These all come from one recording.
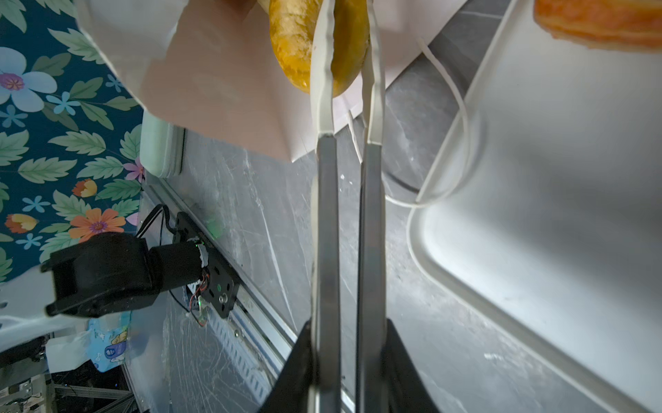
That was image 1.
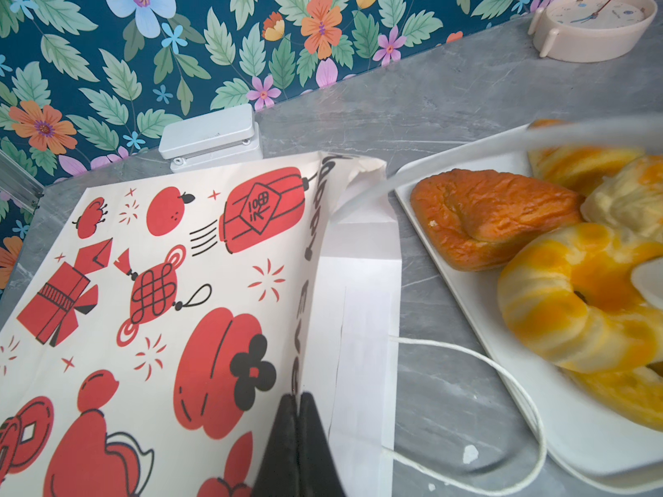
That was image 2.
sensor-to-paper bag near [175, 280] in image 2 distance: 160mm
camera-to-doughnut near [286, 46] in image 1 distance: 135mm
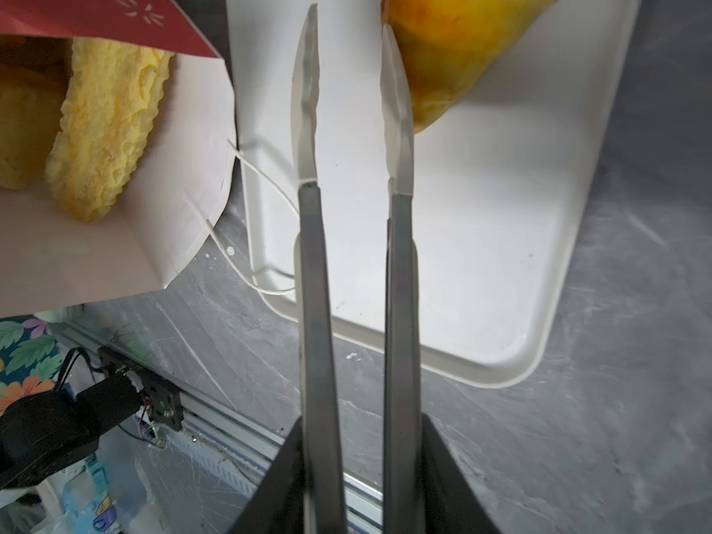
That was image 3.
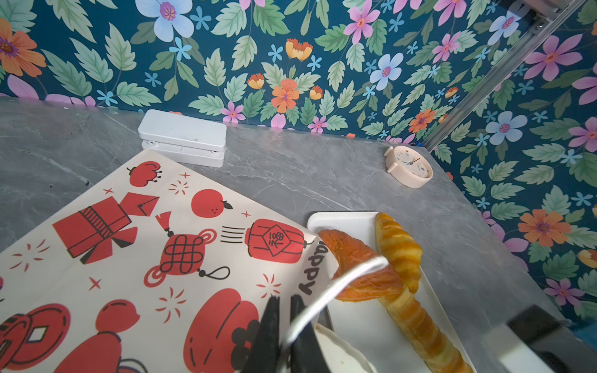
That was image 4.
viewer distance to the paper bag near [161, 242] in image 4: 231mm
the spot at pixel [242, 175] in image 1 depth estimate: 325mm
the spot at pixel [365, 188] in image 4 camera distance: 518mm
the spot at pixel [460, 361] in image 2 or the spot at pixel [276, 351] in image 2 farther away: the spot at pixel [460, 361] in image 2
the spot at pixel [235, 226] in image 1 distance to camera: 339mm
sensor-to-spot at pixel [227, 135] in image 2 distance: 375mm
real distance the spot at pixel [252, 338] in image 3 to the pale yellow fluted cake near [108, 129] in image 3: 211mm
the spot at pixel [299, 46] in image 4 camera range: 452mm
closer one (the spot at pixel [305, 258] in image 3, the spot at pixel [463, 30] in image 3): the spot at pixel [305, 258] in image 3
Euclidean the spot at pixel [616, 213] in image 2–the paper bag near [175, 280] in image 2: 303mm
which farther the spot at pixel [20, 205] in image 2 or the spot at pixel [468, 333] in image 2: the spot at pixel [20, 205] in image 2
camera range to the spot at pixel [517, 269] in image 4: 510mm
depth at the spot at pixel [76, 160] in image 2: 467mm
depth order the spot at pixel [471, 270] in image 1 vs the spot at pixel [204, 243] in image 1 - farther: the spot at pixel [204, 243] in image 1
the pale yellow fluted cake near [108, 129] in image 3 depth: 248mm
